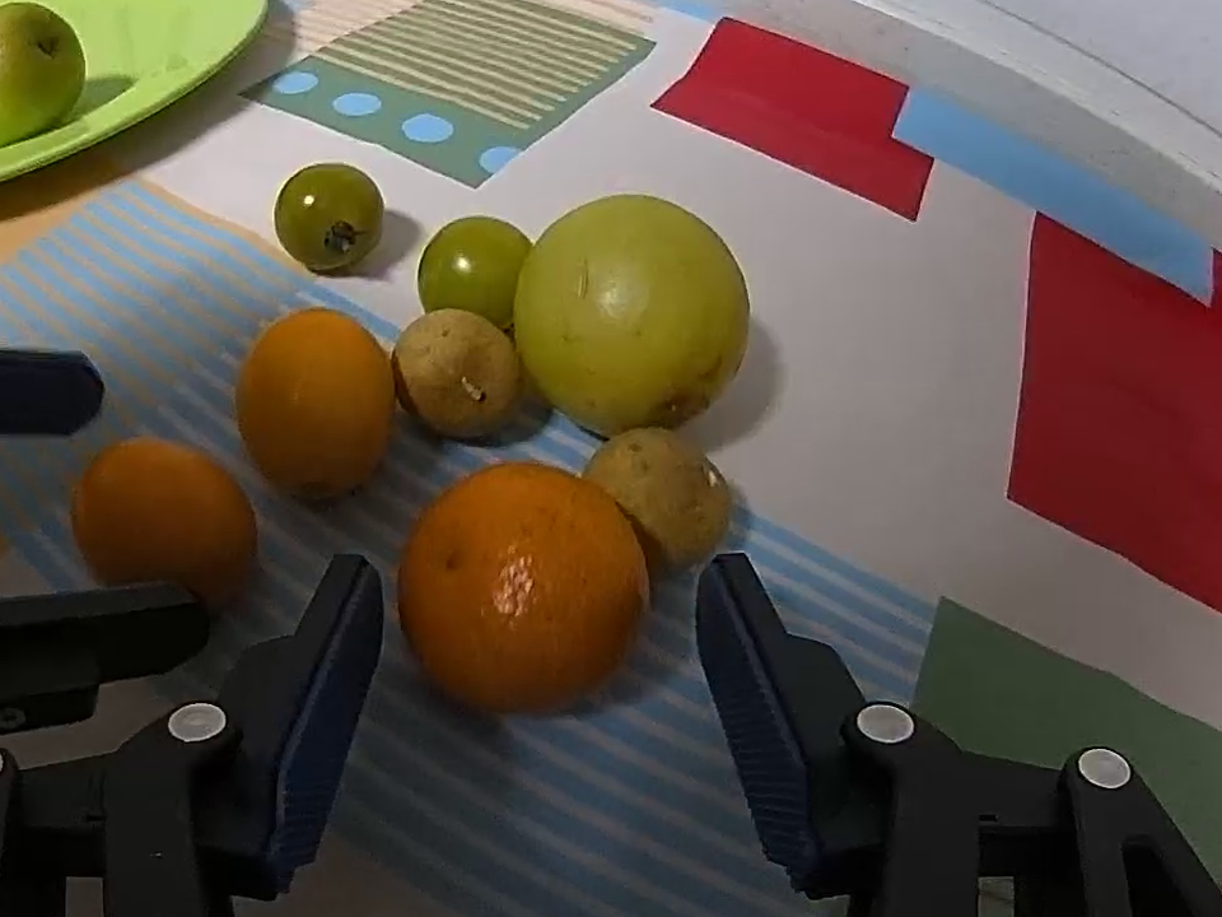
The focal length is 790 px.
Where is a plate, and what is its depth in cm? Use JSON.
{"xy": [162, 15], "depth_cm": 29.1}
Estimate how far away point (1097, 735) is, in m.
0.126
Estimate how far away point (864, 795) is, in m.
0.068
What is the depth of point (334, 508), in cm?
15.2
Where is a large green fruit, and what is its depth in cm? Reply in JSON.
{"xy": [629, 303], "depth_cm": 14.5}
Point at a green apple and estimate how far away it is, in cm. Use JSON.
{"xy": [21, 68], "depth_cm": 19.8}
